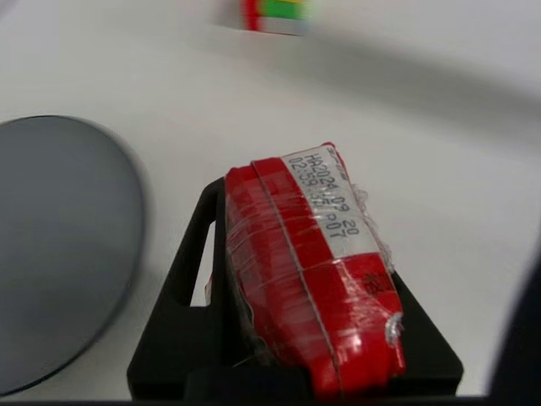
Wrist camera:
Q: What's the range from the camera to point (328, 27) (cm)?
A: 36.3 cm
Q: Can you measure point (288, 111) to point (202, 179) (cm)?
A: 9.7 cm
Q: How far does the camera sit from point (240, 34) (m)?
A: 0.366 m
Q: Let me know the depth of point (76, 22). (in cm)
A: 38.9 cm
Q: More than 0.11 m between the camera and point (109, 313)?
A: yes
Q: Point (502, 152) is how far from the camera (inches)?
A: 11.7 in
